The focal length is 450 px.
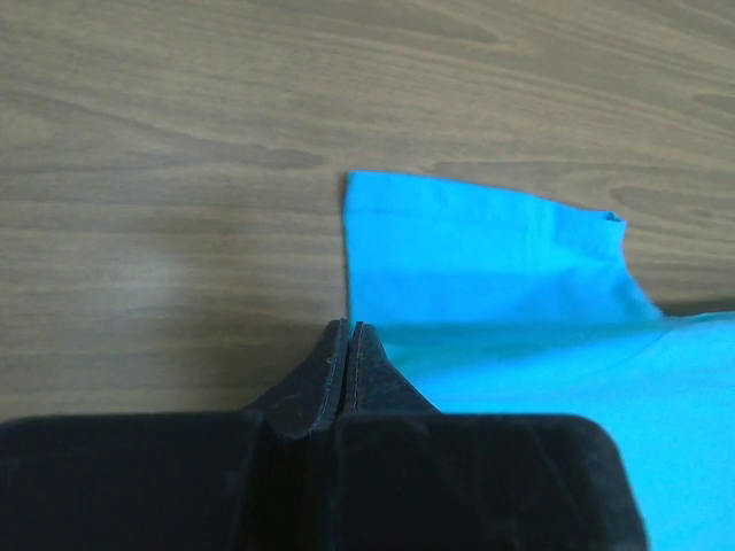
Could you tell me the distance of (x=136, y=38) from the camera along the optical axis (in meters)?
0.176

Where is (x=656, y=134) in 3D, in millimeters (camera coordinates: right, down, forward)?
(176, -90, 273)

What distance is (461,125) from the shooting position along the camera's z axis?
0.227 meters

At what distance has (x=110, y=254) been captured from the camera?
177 millimetres

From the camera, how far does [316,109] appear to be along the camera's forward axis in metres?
0.202

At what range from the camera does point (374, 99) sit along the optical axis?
0.211 metres

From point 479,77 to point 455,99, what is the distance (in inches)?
0.75

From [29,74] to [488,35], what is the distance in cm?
20.4

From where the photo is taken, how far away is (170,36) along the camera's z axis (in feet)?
0.591

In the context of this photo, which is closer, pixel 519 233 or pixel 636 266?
pixel 519 233

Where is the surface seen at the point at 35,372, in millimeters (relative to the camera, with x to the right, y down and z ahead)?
(-129, 35, 171)

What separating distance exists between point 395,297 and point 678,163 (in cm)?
21.1

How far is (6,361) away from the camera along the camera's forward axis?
6.60 inches

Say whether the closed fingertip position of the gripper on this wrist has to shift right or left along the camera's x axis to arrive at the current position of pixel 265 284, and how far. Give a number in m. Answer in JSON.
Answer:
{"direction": "left", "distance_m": 0.041}

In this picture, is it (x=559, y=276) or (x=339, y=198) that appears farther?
(x=559, y=276)

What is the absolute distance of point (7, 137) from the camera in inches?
6.45

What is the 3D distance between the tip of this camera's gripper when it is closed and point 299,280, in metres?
0.063

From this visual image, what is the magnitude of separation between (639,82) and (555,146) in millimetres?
76

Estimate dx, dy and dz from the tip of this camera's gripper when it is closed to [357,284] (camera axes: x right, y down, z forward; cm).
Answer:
(0.0, -1.5, 6.1)

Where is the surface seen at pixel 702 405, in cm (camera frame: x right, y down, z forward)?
(20.4, 7.6, 27.4)

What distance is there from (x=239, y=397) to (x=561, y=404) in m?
0.161

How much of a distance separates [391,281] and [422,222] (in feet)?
0.109

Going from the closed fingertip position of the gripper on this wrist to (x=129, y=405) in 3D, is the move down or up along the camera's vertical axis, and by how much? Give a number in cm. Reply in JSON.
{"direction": "down", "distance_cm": 3.5}

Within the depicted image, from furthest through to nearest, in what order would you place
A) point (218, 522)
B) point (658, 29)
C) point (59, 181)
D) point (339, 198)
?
point (658, 29), point (339, 198), point (59, 181), point (218, 522)

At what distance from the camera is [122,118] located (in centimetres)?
17.6

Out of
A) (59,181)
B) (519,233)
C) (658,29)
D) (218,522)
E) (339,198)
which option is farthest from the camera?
(658,29)
